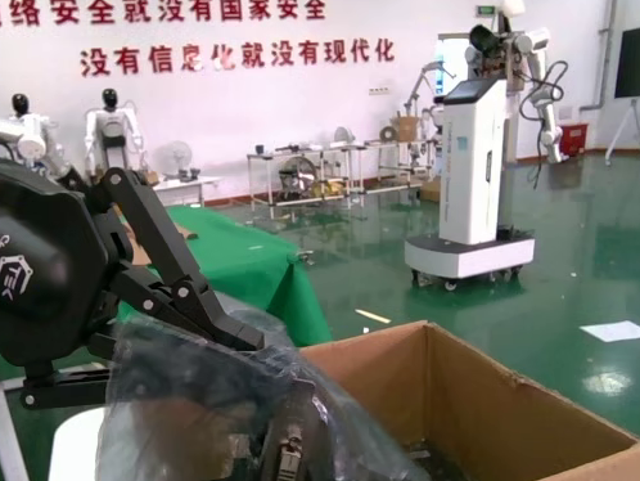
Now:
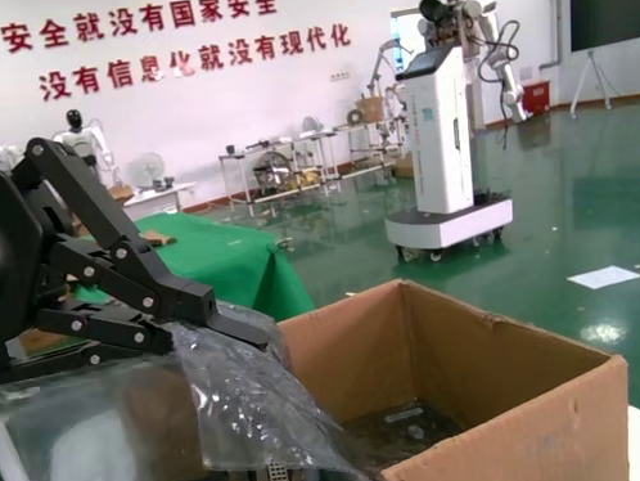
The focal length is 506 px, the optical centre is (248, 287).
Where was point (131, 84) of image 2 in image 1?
[170, 70]
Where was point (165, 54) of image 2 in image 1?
[208, 45]
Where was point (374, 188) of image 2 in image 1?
[397, 207]
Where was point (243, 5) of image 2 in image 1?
[292, 8]
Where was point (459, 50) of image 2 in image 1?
[503, 84]
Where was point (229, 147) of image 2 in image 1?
[258, 146]
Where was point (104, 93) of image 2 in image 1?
[143, 76]
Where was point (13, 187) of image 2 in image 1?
[85, 211]
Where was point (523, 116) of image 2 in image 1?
[559, 158]
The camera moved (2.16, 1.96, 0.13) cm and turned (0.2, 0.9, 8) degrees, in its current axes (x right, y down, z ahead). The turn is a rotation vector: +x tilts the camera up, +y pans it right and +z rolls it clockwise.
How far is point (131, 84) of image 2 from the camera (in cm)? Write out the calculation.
Match in image 1: (170, 70)
Lens distortion: small
Corrected for the turn = (170, 70) rotated by (-0.2, -0.9, -8) degrees = (133, 85)
Disparity in x = 133 − 131 = 2 px, too small to triangulate
Estimated depth ≈ 531.3 cm
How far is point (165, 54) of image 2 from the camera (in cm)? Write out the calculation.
Match in image 1: (208, 45)
Lens distortion: small
Corrected for the turn = (208, 45) rotated by (-0.2, -0.9, -8) degrees = (167, 55)
Disparity in x = 167 − 165 = 2 px, too small to triangulate
Estimated depth ≈ 534.1 cm
